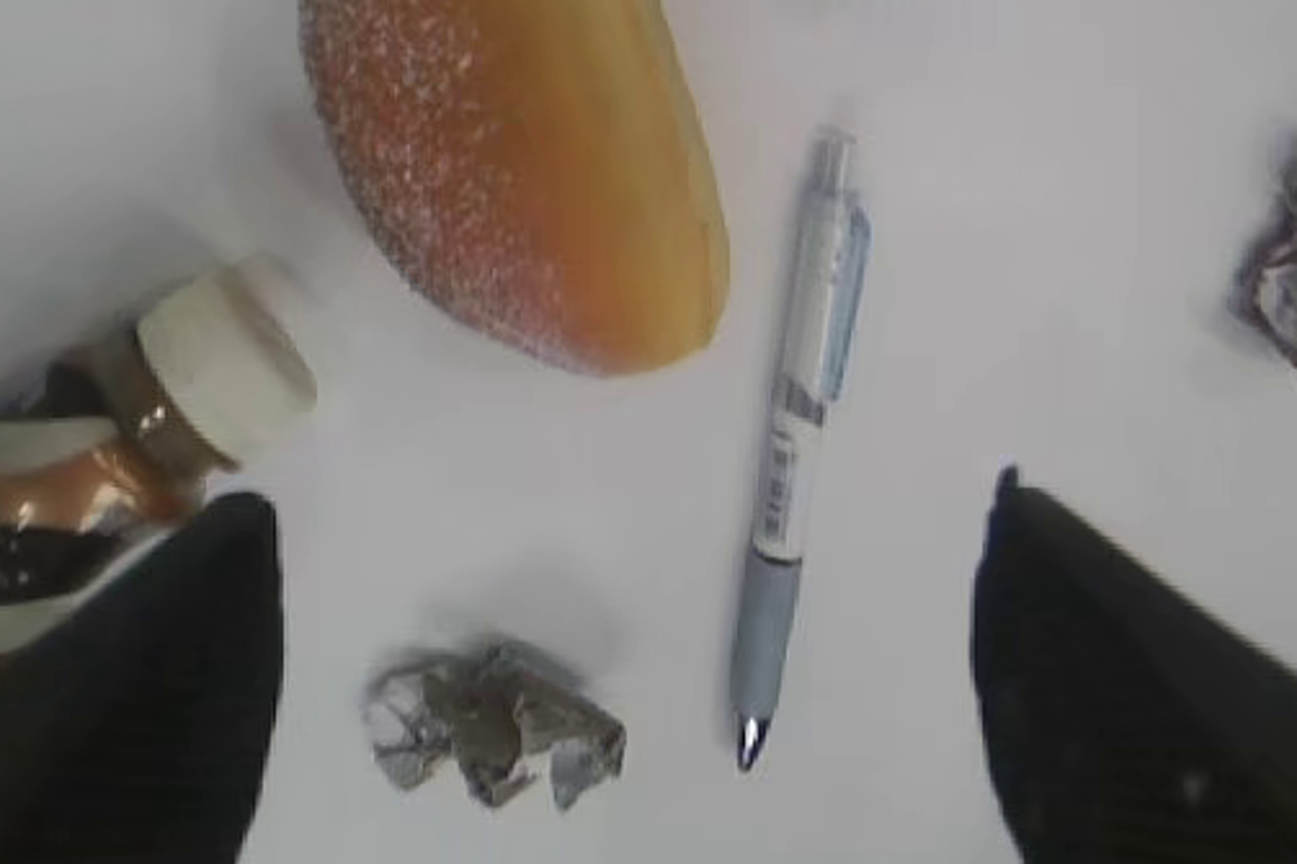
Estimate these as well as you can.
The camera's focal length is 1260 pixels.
Estimate the white cap's real width, not how big it looks in the image. Reply in plain English.
That'd be about 2.2 cm.
Tell which is farther away: the bread or the blue pen. Reply in plain English.
The blue pen is farther.
Judging from the image, how far is the blue pen at pixel column 831, row 251 from the white cap at pixel column 225, row 359? Reply in plain English.
Roughly 12.6 cm.
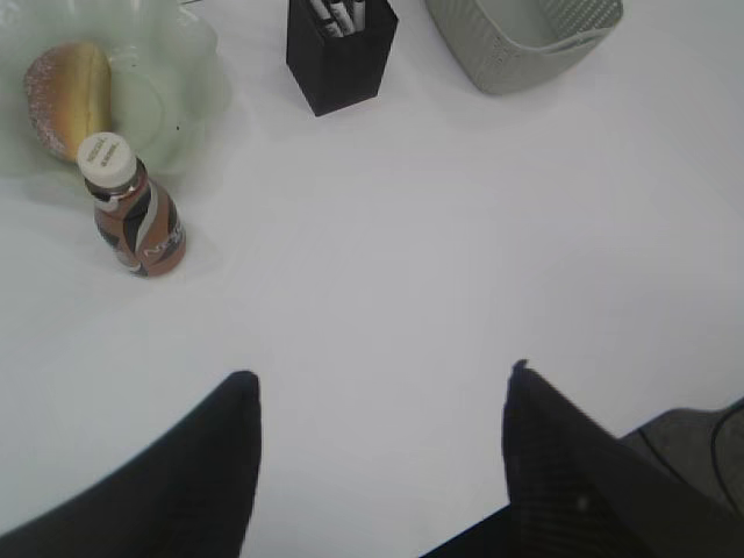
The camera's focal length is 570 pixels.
Tell which is farther away: the pen holder at pixel column 340, row 70 or the bottle. Reply in plain English.
The pen holder is farther.
Judging from the image, how far is the white cap at pixel column 107, row 159 from the bottle at pixel column 137, row 221? Reply in plain English.
Roughly 6.3 cm.
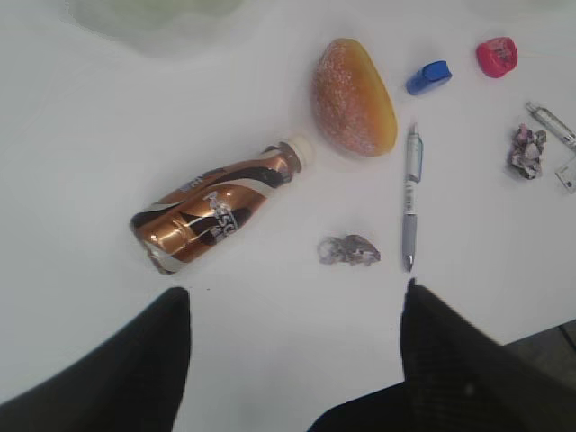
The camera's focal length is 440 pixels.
Judging from the image, how far is the bread at pixel column 355, row 114 from the bottle at pixel column 183, row 225? Reply in plain English.
Roughly 17.3 cm.
